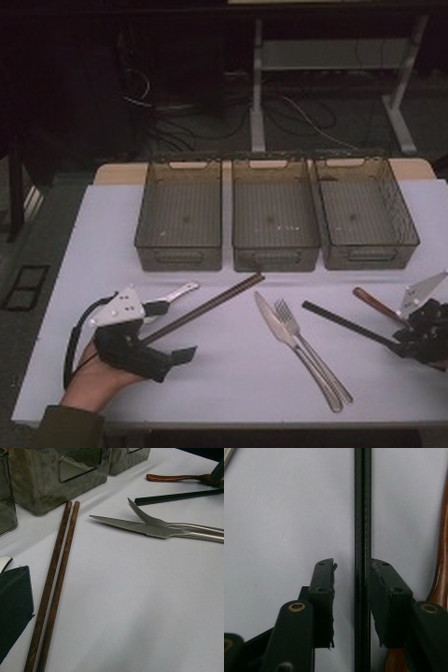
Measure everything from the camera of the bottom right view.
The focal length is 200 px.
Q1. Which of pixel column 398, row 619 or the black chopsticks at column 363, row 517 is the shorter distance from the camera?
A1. pixel column 398, row 619

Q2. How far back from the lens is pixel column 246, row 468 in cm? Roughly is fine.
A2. Close to 13 centimetres.

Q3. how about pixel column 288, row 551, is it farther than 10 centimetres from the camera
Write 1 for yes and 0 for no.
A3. 1

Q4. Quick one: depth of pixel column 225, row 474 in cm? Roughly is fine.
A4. I'd estimate 13 centimetres.

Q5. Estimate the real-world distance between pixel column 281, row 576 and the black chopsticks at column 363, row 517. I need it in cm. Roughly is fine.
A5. Around 6 centimetres, point to point.

